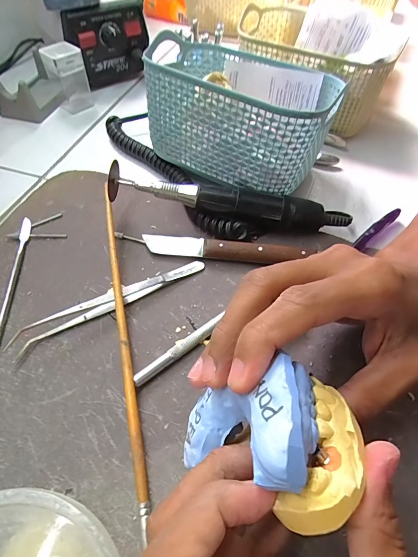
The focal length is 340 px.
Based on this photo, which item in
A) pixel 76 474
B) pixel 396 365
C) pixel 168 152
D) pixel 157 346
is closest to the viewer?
pixel 396 365

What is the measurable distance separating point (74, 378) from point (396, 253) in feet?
0.750

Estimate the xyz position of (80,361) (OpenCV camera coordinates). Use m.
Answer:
(-0.086, 0.055, 0.226)

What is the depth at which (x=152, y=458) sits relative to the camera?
0.630 feet

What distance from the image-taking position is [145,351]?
23.1 centimetres

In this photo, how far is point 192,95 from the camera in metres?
0.266

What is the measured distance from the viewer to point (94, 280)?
0.265 m

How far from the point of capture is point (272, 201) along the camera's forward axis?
0.904 feet

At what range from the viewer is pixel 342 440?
0.124 m

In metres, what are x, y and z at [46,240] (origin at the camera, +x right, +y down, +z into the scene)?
(-0.136, -0.032, 0.288)

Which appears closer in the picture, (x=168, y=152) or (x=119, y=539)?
(x=119, y=539)

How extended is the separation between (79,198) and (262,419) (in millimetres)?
275

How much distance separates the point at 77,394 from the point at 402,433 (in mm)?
201

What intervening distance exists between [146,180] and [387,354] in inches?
10.86

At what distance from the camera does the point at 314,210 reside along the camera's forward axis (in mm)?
289

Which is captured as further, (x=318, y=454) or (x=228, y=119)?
(x=228, y=119)

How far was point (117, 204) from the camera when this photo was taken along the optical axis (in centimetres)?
31.6

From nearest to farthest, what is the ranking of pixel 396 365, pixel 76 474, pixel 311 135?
1. pixel 396 365
2. pixel 76 474
3. pixel 311 135

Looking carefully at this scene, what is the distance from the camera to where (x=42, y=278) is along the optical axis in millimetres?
266

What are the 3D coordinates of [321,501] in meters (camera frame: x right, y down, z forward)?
(0.036, 0.071, 0.107)

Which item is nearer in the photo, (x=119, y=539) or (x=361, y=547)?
(x=361, y=547)

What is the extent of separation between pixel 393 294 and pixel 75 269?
0.739 ft

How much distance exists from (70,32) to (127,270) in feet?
1.005
